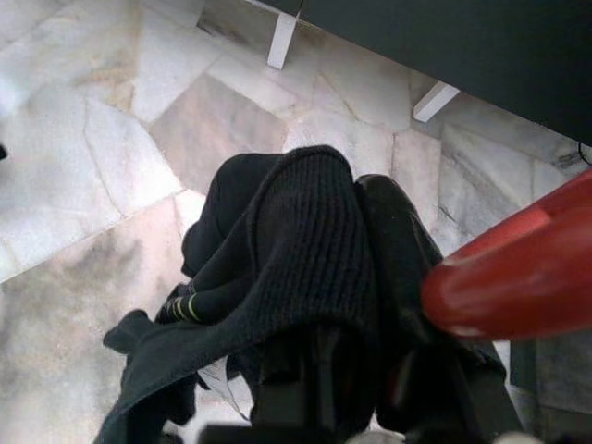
**What's the z-distance of the crumpled black knitted garment at pixel (x=288, y=251) from the camera? A rough figure will do.**
65 mm

**Depth reading at pixel (x=233, y=350)? A rough figure will do.**
71 mm

**Can you tell how far pixel (x=341, y=64) is from the camera? A rough figure will do.**
917 mm

**What's the distance to pixel (x=156, y=180) from the camera position? A rough figure will do.**
714 mm

**Which has the larger depth value, pixel (x=400, y=151) or pixel (x=87, y=170)?**
pixel (x=400, y=151)

**From the viewpoint of this shot, is pixel (x=87, y=370) under 240 mm away? True or false?**
false

**Under 60 mm from the camera, pixel (x=326, y=181)? True or false?**
false

**For the log: distance between pixel (x=400, y=151) and the crumpled black knitted garment at pixel (x=288, y=251)? A rough figure will do.**
884 mm

